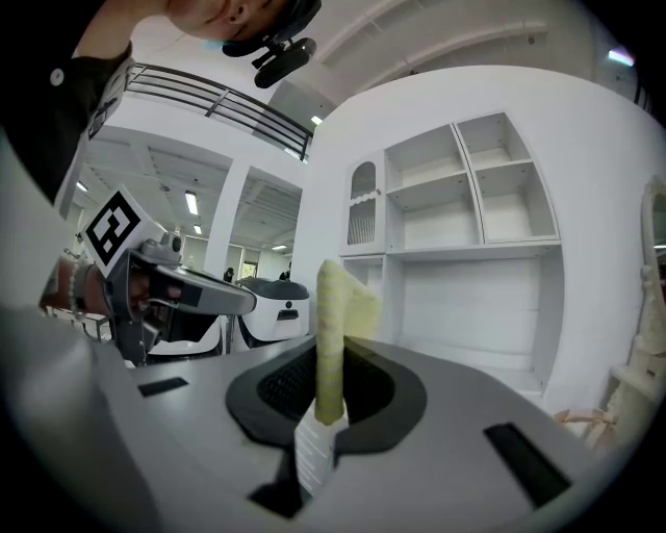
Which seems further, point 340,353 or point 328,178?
point 328,178

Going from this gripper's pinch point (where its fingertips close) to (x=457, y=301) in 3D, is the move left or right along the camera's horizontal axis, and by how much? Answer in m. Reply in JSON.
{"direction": "right", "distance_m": 0.621}

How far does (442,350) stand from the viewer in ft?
2.04

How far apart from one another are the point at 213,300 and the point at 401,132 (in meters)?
1.52

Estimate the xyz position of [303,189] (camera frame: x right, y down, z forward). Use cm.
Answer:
(-41.1, -100.8, 205.5)

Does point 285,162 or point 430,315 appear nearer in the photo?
point 430,315

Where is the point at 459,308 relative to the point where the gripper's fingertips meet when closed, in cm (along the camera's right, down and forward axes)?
(62.6, 17.5, 52.2)

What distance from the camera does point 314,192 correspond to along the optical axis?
5.938 feet

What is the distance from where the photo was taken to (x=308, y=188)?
6.388ft

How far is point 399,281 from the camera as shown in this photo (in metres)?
0.80

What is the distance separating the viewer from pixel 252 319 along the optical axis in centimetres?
92.9

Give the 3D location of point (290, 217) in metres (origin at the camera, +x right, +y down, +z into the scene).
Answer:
(-0.993, -1.070, 3.569)

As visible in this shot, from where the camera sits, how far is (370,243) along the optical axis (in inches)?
29.90

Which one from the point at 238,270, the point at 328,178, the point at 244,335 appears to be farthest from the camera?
the point at 238,270

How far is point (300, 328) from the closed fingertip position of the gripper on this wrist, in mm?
1136

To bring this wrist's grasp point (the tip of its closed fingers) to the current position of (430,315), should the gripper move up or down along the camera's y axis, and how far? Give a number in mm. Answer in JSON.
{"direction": "down", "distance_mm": 231}

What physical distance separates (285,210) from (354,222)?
110.05 inches

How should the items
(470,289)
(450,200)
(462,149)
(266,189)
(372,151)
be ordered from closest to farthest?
(462,149)
(470,289)
(450,200)
(372,151)
(266,189)

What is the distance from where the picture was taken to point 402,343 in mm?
780

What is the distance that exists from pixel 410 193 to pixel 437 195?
0.14 m

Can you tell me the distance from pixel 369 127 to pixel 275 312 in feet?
6.12

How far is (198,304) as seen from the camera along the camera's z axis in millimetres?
113

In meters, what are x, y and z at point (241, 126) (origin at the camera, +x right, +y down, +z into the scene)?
(-1.359, -2.032, 1.708)

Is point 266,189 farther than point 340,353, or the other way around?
point 266,189

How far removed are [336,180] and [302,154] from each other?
131.2 centimetres

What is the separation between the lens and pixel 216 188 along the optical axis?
245.6cm

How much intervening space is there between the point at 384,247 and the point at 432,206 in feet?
1.36
